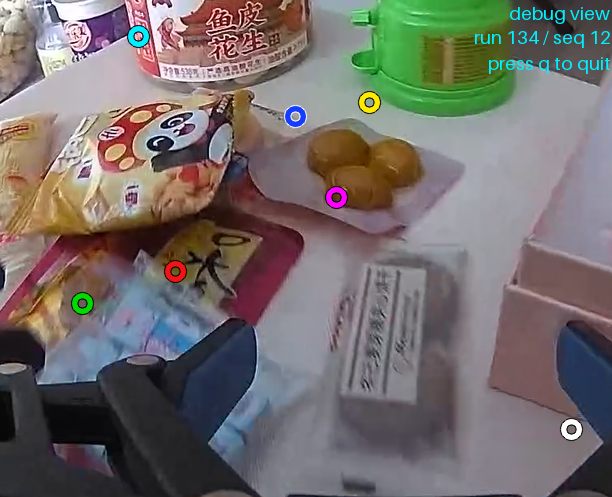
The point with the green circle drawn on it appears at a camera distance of 8 in.
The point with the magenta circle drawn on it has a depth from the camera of 10 in.
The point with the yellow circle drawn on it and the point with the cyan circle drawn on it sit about 6 in from each other.
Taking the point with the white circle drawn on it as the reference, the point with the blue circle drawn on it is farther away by 6 in.
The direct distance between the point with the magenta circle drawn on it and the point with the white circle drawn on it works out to 5 in.
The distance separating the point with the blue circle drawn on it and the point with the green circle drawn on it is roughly 6 in.
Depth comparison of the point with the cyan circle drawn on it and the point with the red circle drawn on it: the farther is the point with the cyan circle drawn on it.
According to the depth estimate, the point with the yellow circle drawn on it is 13 in from the camera.
